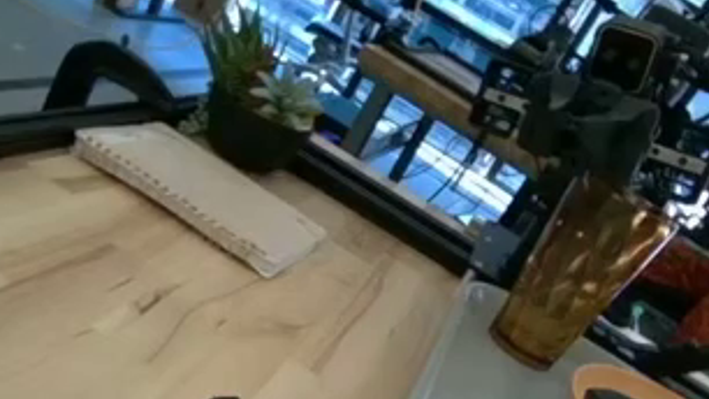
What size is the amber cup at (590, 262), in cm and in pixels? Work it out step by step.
Physical span: about 16.4 cm
Edges: (532, 365), (629, 196)
Span in pixels = sqrt((629 - 532)^2 + (365 - 196)^2) = 195 px
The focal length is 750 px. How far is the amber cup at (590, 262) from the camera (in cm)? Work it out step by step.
Depth = focal length * physical span / span in pixels = 750 * 16.4 / 195 = 63.1 cm
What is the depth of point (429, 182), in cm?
341.3
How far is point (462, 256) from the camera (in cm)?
75.9
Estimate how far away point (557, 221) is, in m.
0.619
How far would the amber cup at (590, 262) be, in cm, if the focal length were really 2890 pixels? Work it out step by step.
Depth = focal length * physical span / span in pixels = 2890 * 16.4 / 195 = 243.1 cm
